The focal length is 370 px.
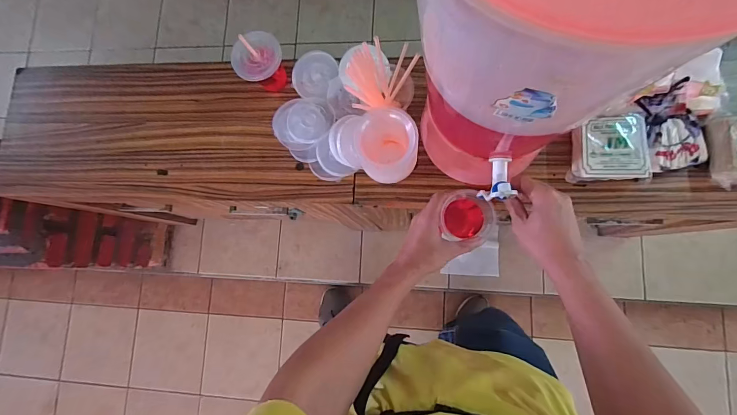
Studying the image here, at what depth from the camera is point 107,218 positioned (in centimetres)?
106.4

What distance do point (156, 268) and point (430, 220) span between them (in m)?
1.14

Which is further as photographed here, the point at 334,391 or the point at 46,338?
the point at 46,338

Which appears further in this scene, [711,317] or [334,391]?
[711,317]

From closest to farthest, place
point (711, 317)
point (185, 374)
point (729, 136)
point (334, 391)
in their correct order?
point (334, 391) → point (729, 136) → point (711, 317) → point (185, 374)

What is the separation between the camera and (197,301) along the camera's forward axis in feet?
4.58

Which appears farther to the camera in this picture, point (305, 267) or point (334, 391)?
point (305, 267)

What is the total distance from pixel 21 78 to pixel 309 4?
95.4 centimetres

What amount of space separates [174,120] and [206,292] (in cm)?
82.1

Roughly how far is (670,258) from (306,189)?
1.16 m

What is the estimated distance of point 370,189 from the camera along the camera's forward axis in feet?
2.28

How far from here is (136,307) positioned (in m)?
1.44

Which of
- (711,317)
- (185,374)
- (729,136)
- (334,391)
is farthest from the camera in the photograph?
(185,374)

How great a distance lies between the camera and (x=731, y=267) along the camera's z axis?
111.1 cm

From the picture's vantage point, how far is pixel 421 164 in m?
0.68

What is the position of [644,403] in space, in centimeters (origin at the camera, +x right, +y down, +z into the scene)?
(25.5, 18.1, 34.0)

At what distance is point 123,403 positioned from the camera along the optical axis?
4.623ft

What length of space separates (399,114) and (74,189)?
0.79 m

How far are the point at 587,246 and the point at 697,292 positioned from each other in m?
0.33

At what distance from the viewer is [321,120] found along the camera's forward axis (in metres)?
0.68

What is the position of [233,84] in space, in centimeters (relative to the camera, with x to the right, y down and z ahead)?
(-28.7, -26.2, 77.8)

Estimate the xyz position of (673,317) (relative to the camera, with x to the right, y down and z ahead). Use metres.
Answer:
(0.968, 0.348, 1.164)

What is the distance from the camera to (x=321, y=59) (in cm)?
69.2
